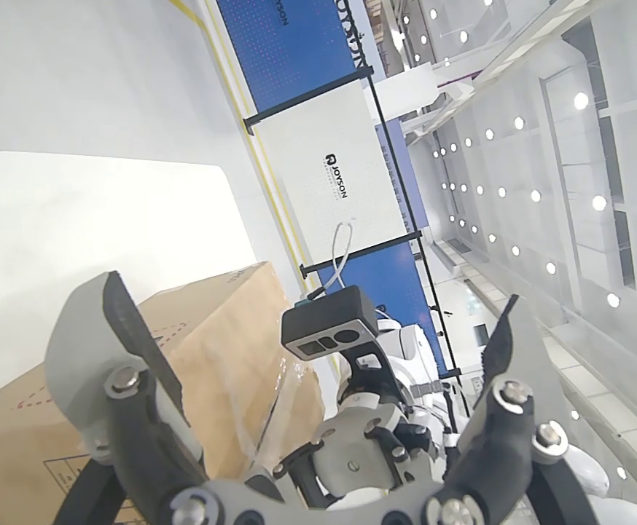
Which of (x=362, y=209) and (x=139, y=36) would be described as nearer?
(x=139, y=36)

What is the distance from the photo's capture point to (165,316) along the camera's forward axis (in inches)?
12.58

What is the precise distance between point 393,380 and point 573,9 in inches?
202.27

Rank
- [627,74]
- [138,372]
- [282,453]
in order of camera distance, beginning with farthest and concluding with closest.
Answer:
[627,74], [282,453], [138,372]

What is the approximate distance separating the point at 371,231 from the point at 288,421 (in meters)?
2.85

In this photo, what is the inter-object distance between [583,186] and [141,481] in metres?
5.88

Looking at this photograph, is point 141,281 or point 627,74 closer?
point 141,281

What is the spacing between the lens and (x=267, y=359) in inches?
13.85

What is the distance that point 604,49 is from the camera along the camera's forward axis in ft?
12.27

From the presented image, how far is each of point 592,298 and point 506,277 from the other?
168.3 centimetres

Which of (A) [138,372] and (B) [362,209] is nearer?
(A) [138,372]

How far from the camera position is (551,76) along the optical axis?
15.159 ft

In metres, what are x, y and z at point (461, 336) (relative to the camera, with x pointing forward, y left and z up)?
(5.830, -2.456, -1.258)

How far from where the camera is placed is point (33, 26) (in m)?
1.21

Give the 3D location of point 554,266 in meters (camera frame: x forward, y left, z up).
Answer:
(5.551, -3.884, -0.051)

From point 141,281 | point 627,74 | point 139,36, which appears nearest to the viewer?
point 141,281

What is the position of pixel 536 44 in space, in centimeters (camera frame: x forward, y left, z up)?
(454.6, -290.4, 291.0)

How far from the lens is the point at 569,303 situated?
5391mm

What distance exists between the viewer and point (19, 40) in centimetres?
113.5

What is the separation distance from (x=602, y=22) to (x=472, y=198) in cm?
346.4

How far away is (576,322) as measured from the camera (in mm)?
5133

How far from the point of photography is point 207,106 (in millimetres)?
2501

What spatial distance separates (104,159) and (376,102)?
283.6 cm
